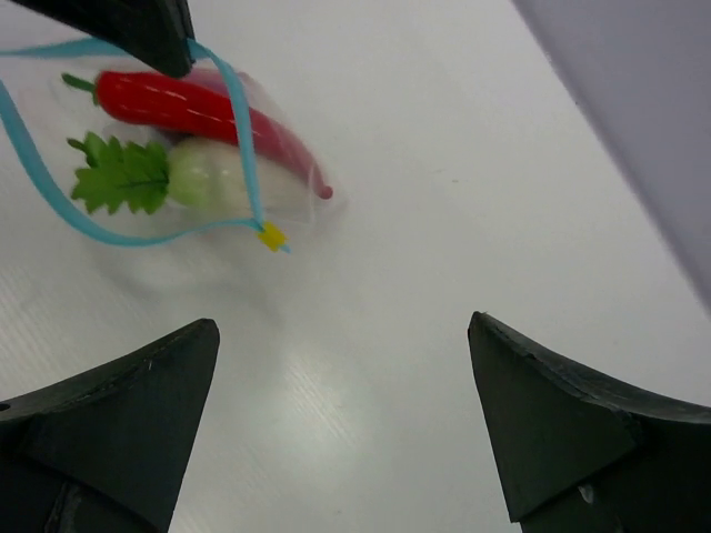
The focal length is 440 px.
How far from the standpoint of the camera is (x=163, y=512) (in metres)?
0.108

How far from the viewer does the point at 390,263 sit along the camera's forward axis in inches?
15.33

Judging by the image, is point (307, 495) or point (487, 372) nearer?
point (487, 372)

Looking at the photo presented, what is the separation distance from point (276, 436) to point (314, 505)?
0.062 metres

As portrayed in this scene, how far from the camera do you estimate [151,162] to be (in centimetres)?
26.8

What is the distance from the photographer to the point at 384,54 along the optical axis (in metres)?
0.420

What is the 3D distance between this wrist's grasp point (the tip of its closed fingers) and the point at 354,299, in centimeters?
22.6

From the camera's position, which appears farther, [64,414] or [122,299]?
[122,299]

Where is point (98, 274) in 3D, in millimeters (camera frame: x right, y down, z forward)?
(-189, 4, 318)

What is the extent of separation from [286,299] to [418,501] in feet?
0.664

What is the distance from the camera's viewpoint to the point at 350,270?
37.7cm

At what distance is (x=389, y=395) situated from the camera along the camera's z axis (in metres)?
0.371

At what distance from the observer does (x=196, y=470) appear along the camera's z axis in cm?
31.9

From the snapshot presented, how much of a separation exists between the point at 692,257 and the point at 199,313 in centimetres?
53.2

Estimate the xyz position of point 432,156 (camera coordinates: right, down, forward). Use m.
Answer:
(0.072, -0.108, 0.419)

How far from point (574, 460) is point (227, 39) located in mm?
406

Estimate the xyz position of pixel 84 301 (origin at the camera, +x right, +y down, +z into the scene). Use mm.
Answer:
(-196, 23, 313)

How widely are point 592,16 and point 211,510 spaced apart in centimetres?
56.2

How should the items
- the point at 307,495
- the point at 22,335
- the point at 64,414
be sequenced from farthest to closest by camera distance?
the point at 307,495 > the point at 22,335 > the point at 64,414

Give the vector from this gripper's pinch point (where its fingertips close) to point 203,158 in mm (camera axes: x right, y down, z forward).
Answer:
(-90, -88, 121)

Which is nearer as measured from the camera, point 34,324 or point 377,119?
point 34,324

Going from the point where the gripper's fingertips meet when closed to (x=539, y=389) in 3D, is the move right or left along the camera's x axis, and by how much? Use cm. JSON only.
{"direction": "right", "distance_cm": 4.4}

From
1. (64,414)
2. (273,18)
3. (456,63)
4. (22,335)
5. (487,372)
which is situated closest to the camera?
(64,414)

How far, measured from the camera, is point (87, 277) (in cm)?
31.6

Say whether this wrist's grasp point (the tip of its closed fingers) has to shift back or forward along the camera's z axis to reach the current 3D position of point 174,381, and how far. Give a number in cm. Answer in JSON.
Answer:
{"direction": "back", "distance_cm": 3.5}

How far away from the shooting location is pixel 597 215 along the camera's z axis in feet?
1.546

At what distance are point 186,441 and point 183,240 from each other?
0.244 meters
